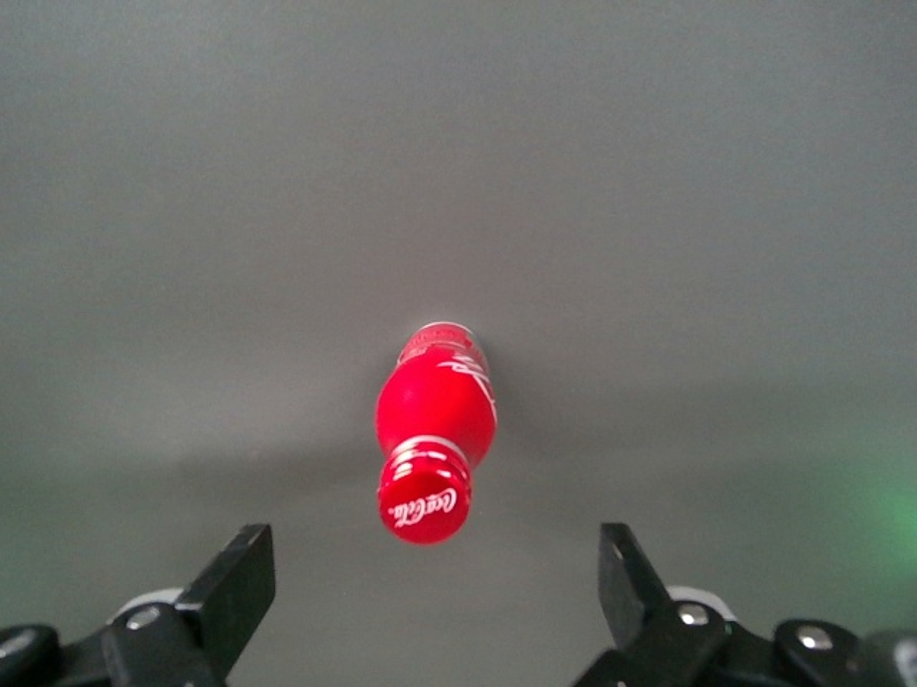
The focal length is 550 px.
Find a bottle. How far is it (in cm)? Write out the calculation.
Location: (434, 408)
Endpoints: (377, 432), (495, 432)
Size in pixels = 495 - 377 = 118 px
Physical size ~ 4.8 cm
Depth = focal length * physical size / size in pixels = 550 * 4.8 / 118 = 22.4 cm
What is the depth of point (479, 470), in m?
0.361
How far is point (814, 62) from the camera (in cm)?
30.8
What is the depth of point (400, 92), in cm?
30.3
